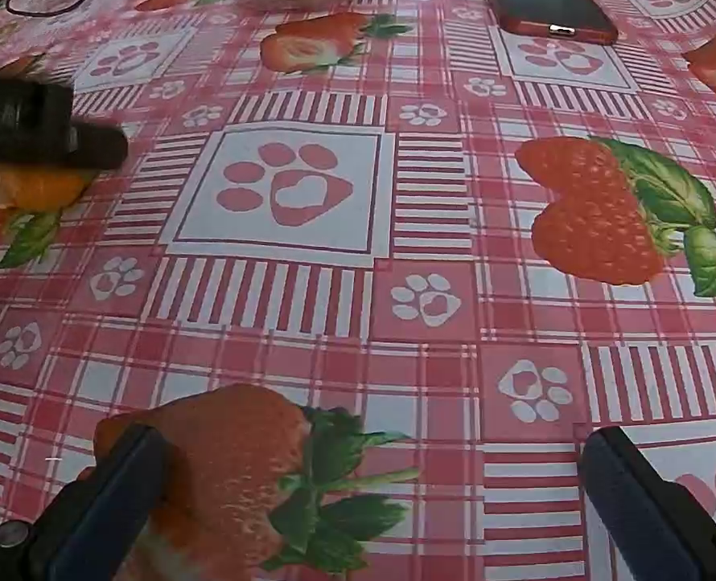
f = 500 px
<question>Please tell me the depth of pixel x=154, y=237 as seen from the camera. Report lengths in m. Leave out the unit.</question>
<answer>0.16</answer>
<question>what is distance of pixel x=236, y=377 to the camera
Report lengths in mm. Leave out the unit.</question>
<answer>126</answer>
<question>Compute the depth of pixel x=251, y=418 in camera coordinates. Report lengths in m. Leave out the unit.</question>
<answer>0.12</answer>
